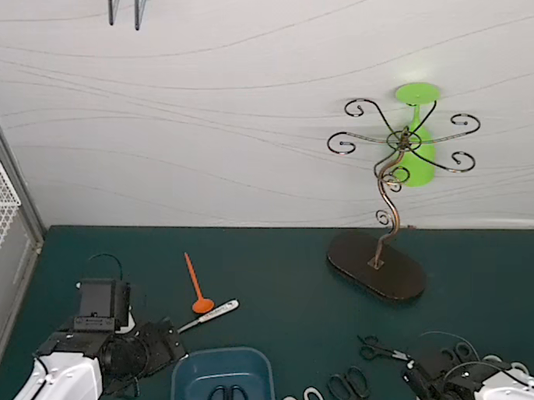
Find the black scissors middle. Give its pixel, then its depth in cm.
(350, 388), 98.6 cm
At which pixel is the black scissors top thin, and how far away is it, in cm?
(372, 347), 104.4 cm
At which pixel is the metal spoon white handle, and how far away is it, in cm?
(226, 308), 109.6 cm
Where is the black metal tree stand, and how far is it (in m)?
(385, 268), 1.151 m
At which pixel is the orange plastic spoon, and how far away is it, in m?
(204, 304), 1.111 m
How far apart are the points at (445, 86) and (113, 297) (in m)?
0.69
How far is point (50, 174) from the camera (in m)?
1.15
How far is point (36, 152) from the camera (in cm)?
110.5
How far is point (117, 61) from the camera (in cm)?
97.0
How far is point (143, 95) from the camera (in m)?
1.01
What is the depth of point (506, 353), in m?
1.03
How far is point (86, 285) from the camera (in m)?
0.71
